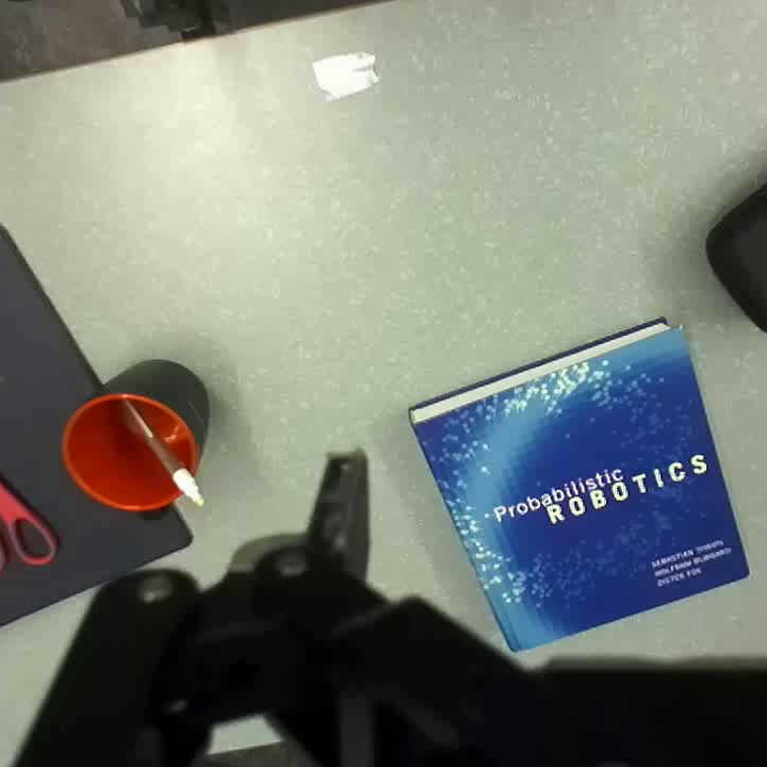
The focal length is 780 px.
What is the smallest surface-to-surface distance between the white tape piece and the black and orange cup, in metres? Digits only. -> 0.213
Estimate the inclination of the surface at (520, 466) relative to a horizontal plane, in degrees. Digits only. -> 4
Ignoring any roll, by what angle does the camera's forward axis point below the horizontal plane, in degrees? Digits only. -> 67
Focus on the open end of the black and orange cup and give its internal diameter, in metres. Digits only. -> 0.085
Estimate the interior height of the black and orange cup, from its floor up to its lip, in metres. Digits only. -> 0.076
